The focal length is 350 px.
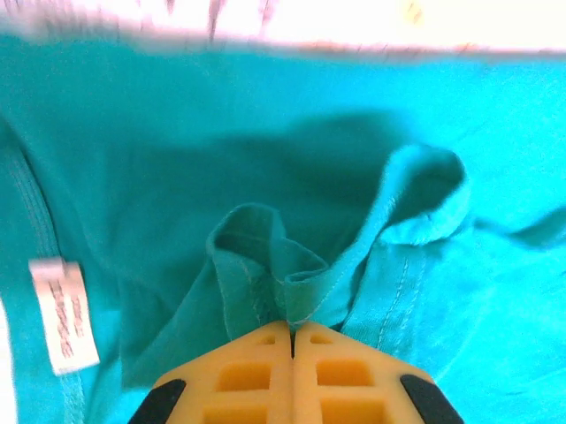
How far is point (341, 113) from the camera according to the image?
0.525 ft

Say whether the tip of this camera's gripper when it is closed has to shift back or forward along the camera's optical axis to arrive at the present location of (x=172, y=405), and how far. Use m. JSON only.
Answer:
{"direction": "back", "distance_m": 0.037}

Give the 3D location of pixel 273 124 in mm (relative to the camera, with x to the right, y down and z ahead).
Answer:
(-5, -39, 153)

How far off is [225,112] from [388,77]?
3.19 inches

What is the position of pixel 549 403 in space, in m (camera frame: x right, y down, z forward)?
(0.139, 0.101, 0.181)

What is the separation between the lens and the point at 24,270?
130 mm

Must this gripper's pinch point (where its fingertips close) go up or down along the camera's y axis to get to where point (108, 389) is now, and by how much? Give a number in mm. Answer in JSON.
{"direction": "down", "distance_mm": 36}

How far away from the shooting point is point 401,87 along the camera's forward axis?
0.548ft

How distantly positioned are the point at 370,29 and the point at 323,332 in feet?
0.48

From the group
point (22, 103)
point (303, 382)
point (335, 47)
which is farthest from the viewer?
point (335, 47)

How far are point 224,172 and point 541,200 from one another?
0.16 meters

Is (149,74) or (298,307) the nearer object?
(298,307)

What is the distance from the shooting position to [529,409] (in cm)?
18.0

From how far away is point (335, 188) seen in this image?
15.9cm

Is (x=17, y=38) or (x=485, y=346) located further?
(x=485, y=346)

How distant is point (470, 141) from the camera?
175mm

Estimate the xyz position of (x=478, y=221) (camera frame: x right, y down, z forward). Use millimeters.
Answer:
(96, 4, 171)

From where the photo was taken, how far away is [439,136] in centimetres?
17.1

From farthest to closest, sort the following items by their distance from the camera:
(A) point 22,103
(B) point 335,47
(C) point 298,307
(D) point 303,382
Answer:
(B) point 335,47, (A) point 22,103, (C) point 298,307, (D) point 303,382

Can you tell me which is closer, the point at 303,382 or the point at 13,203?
the point at 303,382

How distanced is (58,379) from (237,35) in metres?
0.16

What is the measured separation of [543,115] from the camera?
0.18 meters

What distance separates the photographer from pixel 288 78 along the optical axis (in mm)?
155

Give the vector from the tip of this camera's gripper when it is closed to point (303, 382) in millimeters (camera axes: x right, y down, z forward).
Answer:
(1, -3, -31)

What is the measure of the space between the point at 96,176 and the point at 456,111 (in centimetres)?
17.1

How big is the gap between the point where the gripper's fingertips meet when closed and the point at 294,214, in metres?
0.07

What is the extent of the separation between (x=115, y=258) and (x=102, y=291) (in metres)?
0.01
